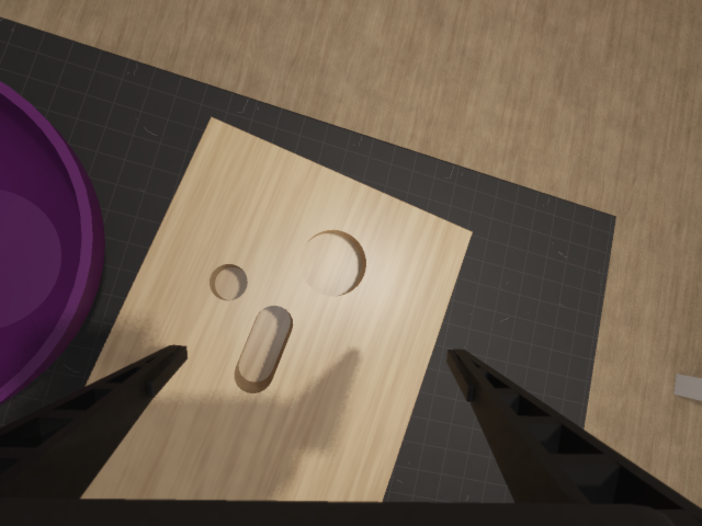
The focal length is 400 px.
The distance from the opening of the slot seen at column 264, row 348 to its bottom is 32 mm.
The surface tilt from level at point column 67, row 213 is 45 degrees.
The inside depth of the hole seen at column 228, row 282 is 22 mm.
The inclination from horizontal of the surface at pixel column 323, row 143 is 0 degrees.
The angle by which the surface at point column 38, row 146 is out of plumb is 30 degrees.
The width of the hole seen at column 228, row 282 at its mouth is 20 mm.
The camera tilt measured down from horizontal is 78 degrees.
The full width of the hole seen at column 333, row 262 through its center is 39 mm.
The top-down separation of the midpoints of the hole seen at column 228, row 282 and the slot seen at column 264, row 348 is 41 mm.
